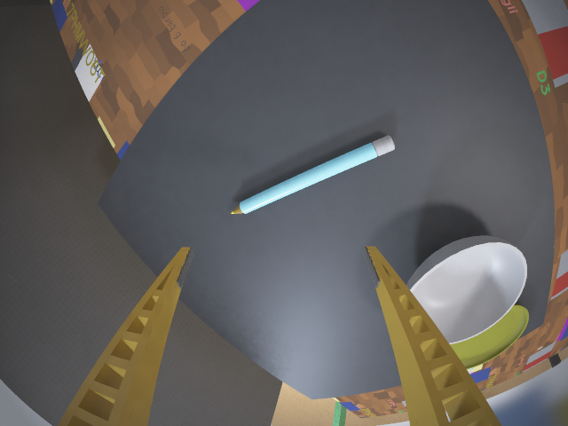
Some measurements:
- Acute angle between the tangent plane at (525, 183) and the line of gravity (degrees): 90
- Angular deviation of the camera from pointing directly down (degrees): 31
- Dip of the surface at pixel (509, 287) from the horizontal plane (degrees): 67
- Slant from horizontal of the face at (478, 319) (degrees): 67
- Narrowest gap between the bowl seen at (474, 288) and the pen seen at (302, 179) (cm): 8.0
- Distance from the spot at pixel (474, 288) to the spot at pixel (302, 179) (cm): 20.2
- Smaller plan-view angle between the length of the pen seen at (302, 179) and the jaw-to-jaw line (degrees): 30
